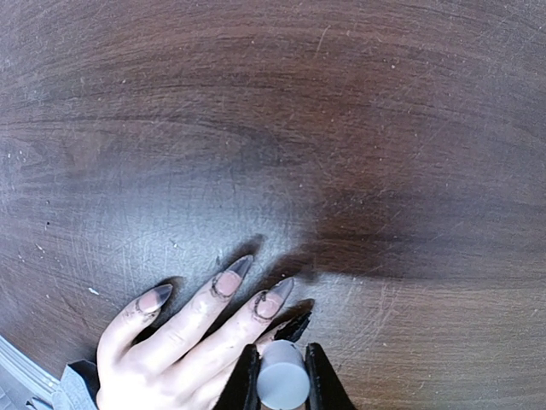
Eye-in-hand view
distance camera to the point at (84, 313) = 17.3 centimeters
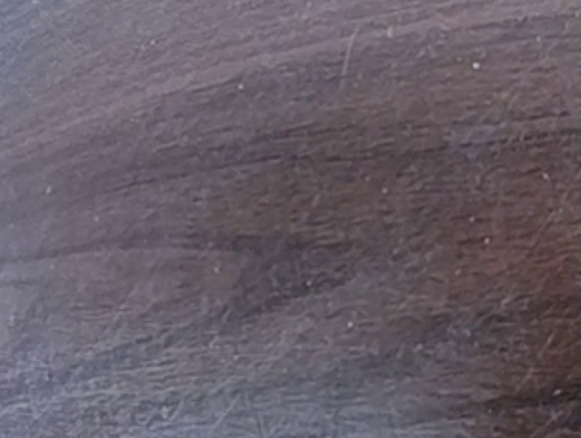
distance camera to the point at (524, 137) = 12.0 centimeters
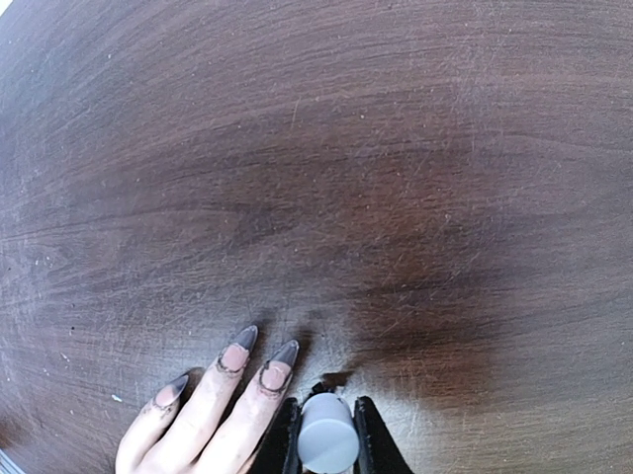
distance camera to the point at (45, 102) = 19.7 centimeters
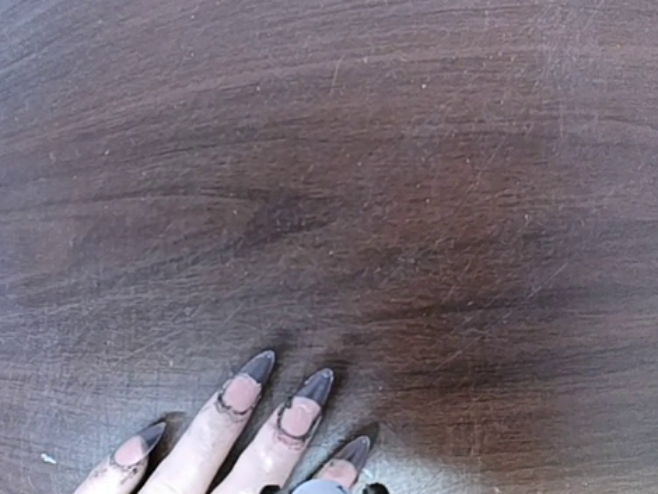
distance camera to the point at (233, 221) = 15.2 centimeters
